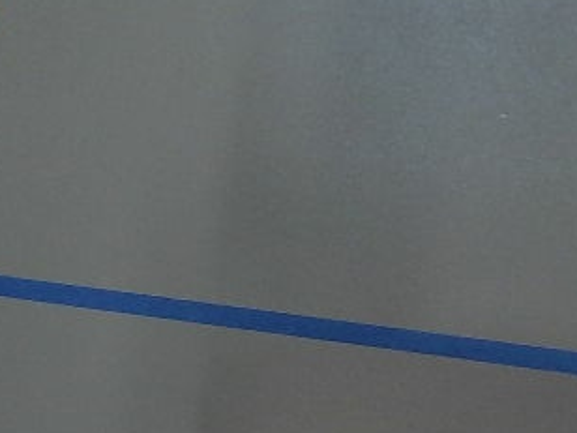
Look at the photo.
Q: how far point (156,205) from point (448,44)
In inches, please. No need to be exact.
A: 6 inches.
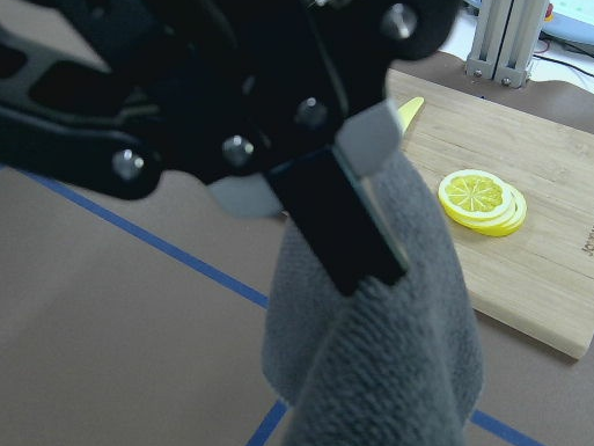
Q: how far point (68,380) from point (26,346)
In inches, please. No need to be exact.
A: 2 inches.
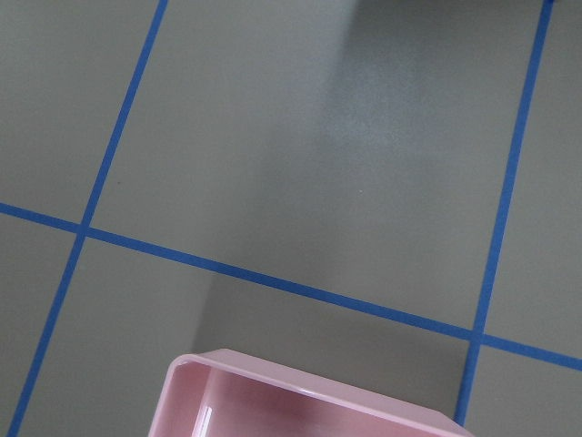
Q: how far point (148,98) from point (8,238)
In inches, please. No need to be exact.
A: 8 inches.
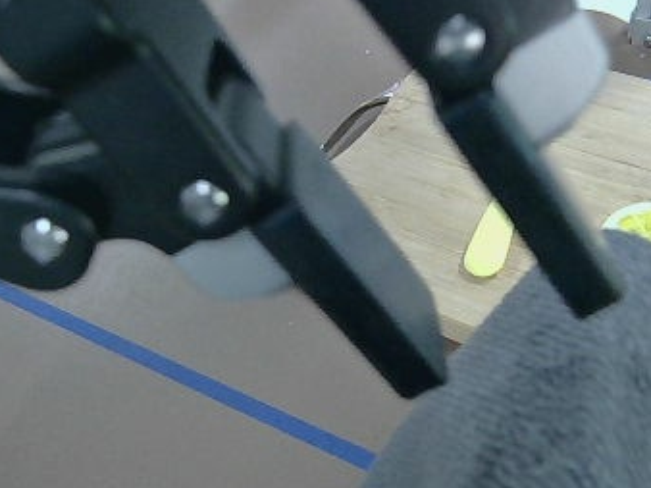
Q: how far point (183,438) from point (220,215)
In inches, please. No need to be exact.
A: 14 inches.
